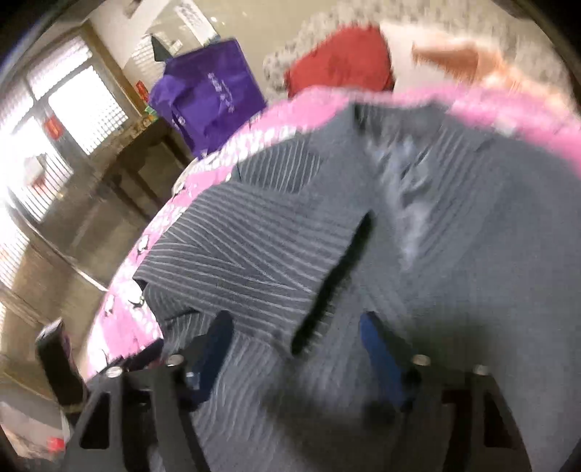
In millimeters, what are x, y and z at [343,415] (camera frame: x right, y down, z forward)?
(28, 86, 97)

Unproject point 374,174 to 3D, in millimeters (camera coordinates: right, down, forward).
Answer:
(64, -65, 161)

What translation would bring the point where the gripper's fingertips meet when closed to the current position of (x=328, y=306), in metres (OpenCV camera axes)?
(0.022, -0.004, 0.012)

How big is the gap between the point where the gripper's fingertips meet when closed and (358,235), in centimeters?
7.3

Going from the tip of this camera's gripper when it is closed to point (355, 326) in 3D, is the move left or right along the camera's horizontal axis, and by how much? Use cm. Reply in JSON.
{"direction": "right", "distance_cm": 3.6}

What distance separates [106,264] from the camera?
1863 mm

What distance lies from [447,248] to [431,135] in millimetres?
99

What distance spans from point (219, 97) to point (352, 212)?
55.7 cm

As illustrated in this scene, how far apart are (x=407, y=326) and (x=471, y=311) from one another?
0.044m

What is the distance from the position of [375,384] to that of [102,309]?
43.6 cm

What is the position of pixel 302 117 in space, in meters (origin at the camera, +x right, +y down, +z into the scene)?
(0.013, -0.181, 0.252)

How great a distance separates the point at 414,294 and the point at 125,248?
2.702 m

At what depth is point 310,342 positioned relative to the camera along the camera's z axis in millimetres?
132

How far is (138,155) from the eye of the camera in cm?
131.8

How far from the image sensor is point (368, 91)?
1.653 feet

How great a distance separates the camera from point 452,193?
0.125 meters

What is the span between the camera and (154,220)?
1.211ft

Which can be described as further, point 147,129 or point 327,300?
point 147,129

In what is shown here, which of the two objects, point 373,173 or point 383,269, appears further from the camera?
point 373,173

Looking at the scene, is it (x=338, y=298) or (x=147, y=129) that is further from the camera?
(x=147, y=129)

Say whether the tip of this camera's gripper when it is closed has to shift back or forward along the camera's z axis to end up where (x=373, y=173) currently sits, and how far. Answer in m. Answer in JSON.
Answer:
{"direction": "forward", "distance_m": 0.032}

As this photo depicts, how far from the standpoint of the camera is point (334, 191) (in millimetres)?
176

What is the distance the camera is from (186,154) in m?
2.107

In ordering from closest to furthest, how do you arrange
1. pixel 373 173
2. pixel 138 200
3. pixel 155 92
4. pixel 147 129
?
1. pixel 373 173
2. pixel 155 92
3. pixel 147 129
4. pixel 138 200

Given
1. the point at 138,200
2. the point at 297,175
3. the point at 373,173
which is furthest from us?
the point at 138,200

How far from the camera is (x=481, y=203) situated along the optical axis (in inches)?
4.34
